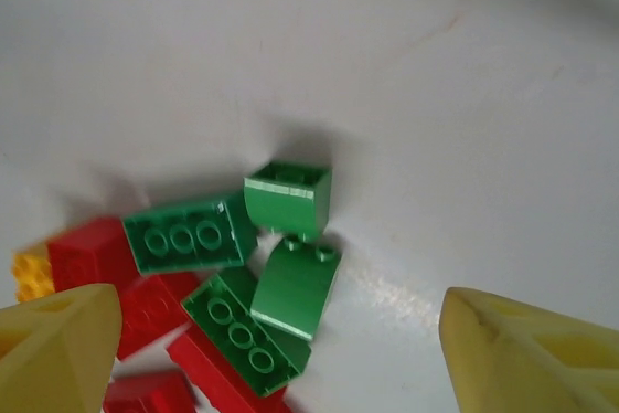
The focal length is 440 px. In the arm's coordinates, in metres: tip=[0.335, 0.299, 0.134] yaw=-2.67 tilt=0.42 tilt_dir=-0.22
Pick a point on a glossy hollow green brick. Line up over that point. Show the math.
Glossy hollow green brick: at (267, 356)
Spot straight below the gripper: (362, 176)
Gap right in the image: about -0.042 m
Gap up in the image: about -0.095 m
Image right, in the arm's axes = (cos(yaw), sin(yaw)) = (cos(-2.67), sin(-2.67)) = (-0.891, -0.454)
Image up, in the arm's axes = (-sin(yaw), cos(yaw)) = (0.454, -0.891)
Move = gap right * image right + gap up * image up = -0.042 * (-0.891, -0.454) + (-0.095) * (0.454, -0.891) = (-0.006, 0.104) m
New position = tip + move = (0.335, 0.299) + (-0.006, 0.104) = (0.329, 0.403) m
Distance to move = sqrt((-0.006)^2 + 0.104^2) = 0.104 m
Lined up before the move (within 0.02 m)? 0.104 >= 0.02, so no
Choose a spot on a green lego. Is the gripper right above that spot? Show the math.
Green lego: at (289, 303)
Spot straight below the gripper: (362, 176)
Gap right in the image: about -0.027 m
Gap up in the image: about -0.055 m
Image right, in the arm's axes = (cos(yaw), sin(yaw)) = (cos(-2.67), sin(-2.67)) = (-0.891, -0.454)
Image up, in the arm's axes = (-sin(yaw), cos(yaw)) = (0.454, -0.891)
Move = gap right * image right + gap up * image up = -0.027 * (-0.891, -0.454) + (-0.055) * (0.454, -0.891) = (-0.001, 0.061) m
New position = tip + move = (0.335, 0.299) + (-0.001, 0.061) = (0.334, 0.360) m
Distance to move = sqrt((-0.001)^2 + 0.061^2) = 0.061 m
Lined up (within 0.02 m)? 0.061 >= 0.02, so no
